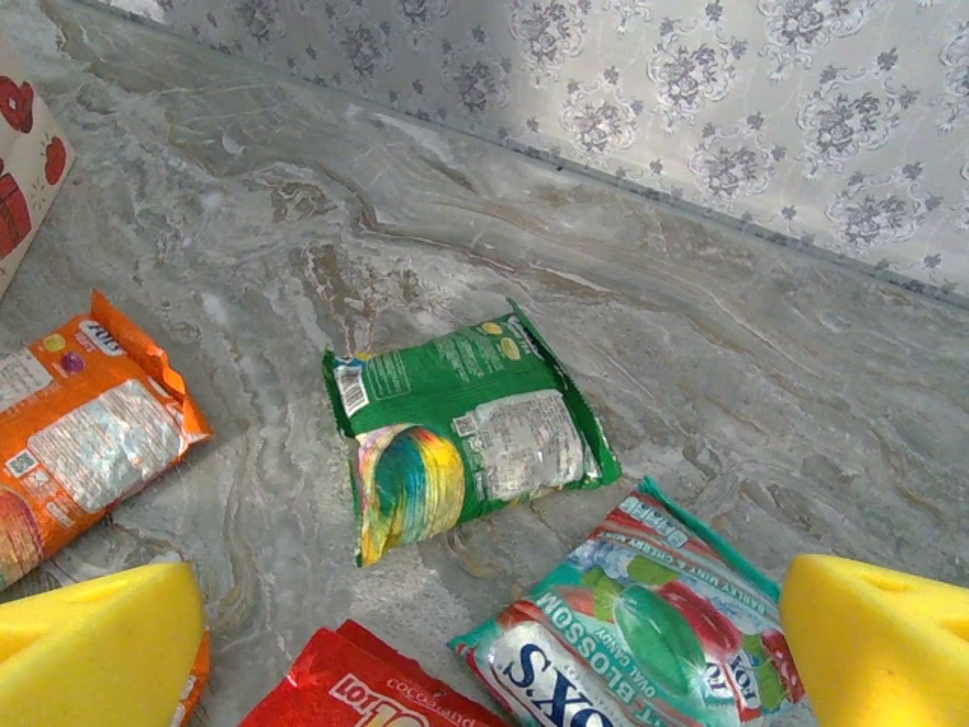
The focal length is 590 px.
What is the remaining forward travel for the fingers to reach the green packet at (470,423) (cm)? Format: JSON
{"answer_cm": 21.4}
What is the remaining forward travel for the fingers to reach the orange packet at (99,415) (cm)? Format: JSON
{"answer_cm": 21.7}
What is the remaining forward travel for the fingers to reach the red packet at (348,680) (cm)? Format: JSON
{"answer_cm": 10.4}
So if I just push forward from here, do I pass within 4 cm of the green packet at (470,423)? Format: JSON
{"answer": false}
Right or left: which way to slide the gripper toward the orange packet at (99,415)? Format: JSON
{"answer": "left"}
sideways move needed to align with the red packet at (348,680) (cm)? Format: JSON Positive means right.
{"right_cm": -6.1}
